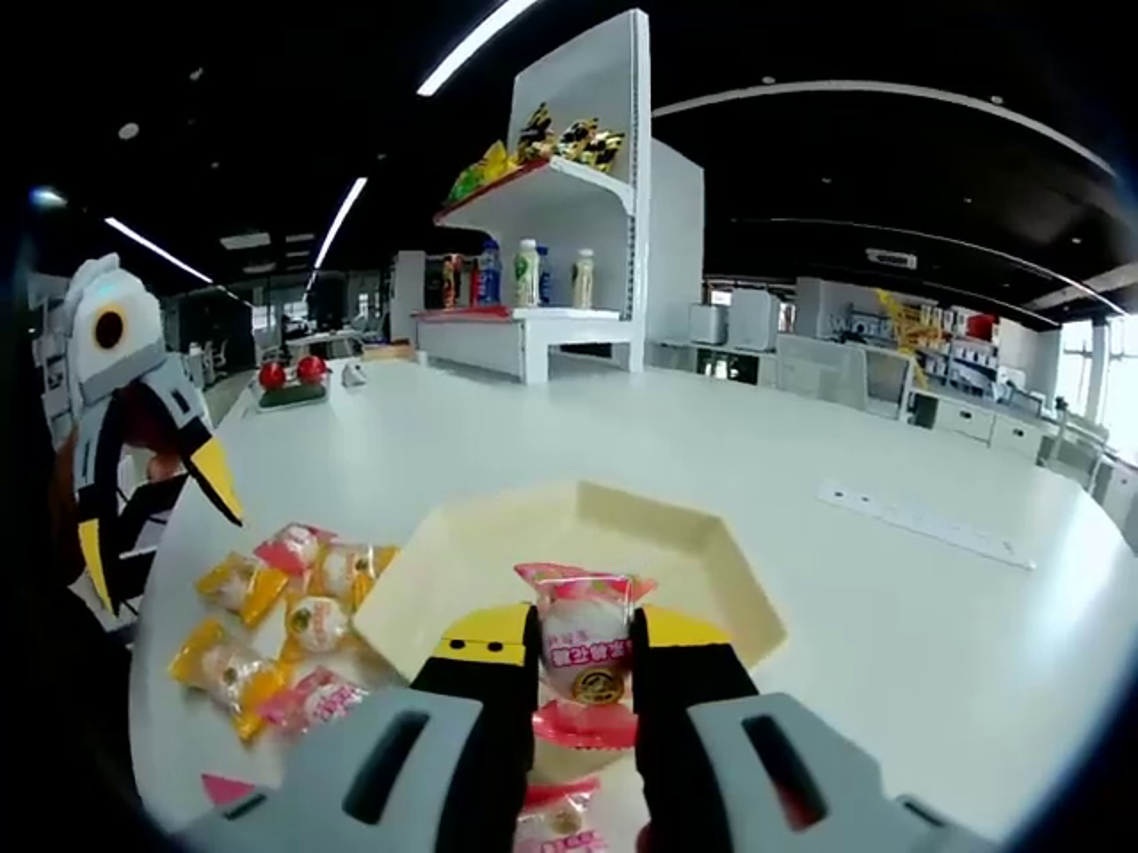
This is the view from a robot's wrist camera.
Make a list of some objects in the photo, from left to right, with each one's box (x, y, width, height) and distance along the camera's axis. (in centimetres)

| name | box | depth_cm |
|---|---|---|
| red ball | [258, 363, 28, 28] | 56.8 |
| yellow snack bag | [281, 588, 76, 75] | 13.2 |
| red ball | [297, 355, 30, 29] | 62.0 |
| yellow snack bag | [308, 542, 90, 71] | 17.4 |
| beige octagonal tray | [356, 482, 430, 296] | 21.4 |
| white display shelf | [434, 156, 199, 80] | 97.0 |
| yellow wrapped snack | [480, 140, 36, 45] | 87.1 |
| white office chair | [775, 334, 93, 77] | 152.8 |
| white office chair | [846, 345, 70, 74] | 146.8 |

